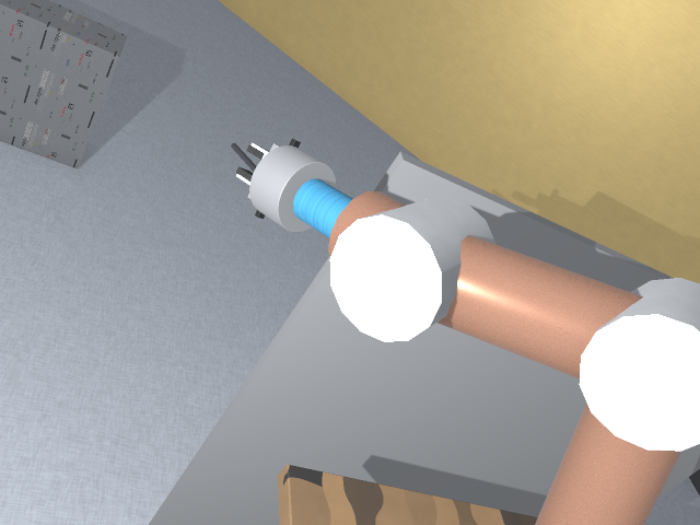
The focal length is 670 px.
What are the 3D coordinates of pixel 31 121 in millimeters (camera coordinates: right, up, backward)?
(-925, 408, -1952)

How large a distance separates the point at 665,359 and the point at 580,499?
15.5 cm

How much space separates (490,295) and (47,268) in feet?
4.871

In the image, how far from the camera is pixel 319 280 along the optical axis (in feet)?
2.961

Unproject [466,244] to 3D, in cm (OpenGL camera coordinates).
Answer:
(9.6, 1.5, -54.6)

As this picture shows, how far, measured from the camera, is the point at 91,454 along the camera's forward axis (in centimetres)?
140.8

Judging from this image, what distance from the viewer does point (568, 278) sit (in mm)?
527

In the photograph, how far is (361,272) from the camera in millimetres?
546

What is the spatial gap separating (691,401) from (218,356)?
1.464m

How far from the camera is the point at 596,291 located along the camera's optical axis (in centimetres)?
51.8

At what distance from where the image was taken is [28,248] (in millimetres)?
1734

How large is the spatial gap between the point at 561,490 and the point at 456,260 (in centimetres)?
22.4

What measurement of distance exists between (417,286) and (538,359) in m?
0.118

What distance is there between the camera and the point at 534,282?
52.2 cm

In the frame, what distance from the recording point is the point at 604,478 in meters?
0.534

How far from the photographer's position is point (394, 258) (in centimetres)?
52.6

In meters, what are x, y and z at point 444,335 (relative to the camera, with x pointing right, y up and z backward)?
(0.142, -0.109, -0.998)

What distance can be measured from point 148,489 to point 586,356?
116.8 centimetres
